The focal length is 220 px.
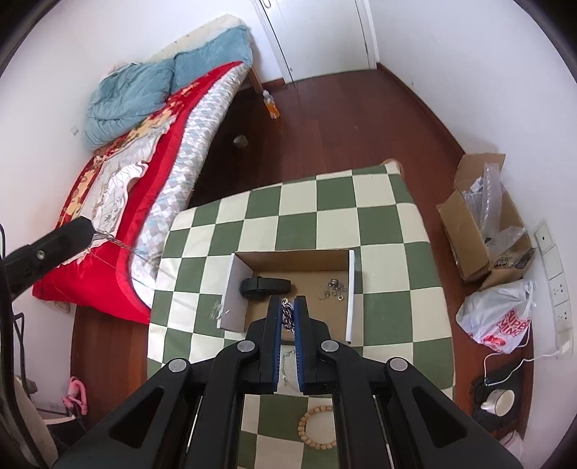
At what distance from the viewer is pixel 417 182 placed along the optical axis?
2.978ft

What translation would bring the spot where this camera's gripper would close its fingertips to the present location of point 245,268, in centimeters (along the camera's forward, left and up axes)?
(24.5, 7.3, -0.3)

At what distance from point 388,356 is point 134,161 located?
119.6cm

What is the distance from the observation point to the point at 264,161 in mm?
1273

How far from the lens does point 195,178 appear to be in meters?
0.719

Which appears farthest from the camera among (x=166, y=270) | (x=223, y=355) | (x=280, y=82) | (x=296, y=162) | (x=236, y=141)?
(x=280, y=82)

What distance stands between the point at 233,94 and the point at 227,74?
23.6cm

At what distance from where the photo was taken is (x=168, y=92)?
4.487ft

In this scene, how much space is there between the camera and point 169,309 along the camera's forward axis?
42.3cm

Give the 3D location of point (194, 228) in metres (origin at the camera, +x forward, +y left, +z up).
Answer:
(0.510, 0.225, 0.041)

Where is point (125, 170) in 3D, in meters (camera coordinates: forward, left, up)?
(0.734, 0.694, 0.320)

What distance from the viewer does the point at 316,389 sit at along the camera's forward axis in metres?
0.067

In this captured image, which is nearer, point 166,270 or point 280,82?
point 166,270

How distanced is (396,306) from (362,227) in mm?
152

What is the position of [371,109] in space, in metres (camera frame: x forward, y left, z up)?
(1.253, -0.585, 0.938)

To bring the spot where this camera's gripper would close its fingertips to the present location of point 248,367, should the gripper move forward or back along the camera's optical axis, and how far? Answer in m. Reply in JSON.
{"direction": "back", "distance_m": 0.058}

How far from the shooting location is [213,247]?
46.2 cm

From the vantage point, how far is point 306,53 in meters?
1.530

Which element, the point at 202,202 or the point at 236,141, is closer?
the point at 202,202

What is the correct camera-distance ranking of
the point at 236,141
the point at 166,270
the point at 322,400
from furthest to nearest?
the point at 236,141 → the point at 166,270 → the point at 322,400

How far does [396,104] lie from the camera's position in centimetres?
122.0

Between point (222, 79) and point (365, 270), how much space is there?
142.1 centimetres

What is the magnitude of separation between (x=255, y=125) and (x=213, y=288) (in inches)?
59.16

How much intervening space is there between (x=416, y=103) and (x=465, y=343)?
1526 millimetres

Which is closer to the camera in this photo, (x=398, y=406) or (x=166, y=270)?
(x=398, y=406)

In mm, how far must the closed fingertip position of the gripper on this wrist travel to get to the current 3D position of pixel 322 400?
244

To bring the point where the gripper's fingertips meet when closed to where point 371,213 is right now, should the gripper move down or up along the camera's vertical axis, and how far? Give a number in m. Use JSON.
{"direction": "up", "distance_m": 0.094}
